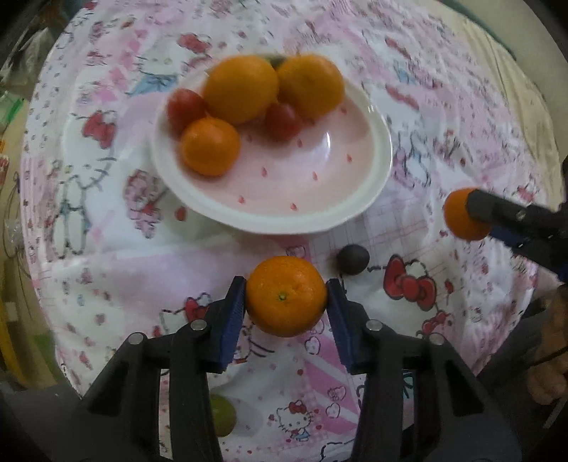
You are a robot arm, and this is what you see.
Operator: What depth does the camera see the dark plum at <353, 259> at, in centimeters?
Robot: 14.8
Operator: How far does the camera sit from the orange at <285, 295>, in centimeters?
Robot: 10.2
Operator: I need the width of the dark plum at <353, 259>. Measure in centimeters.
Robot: 2.6
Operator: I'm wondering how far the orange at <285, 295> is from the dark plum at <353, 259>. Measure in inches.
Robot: 2.6
